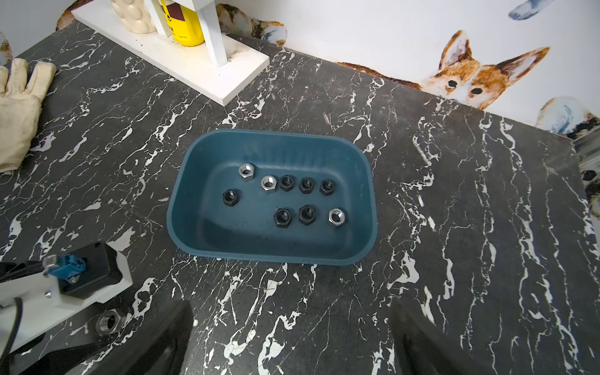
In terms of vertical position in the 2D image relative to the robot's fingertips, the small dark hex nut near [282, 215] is further up.
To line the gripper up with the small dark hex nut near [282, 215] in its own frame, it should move 1.5 centimeters left and 8.1 centimeters down.
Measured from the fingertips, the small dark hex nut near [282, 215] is 21.5 centimeters away.
